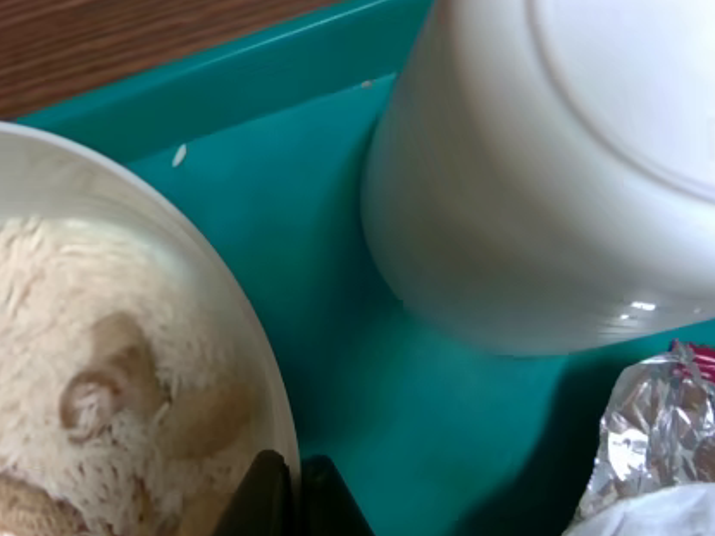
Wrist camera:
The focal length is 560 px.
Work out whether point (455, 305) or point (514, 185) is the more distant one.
point (455, 305)
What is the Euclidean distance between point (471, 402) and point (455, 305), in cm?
4
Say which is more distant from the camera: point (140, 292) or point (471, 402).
point (471, 402)
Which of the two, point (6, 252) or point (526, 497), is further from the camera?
point (526, 497)
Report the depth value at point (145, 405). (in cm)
12
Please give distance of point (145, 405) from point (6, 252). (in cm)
5
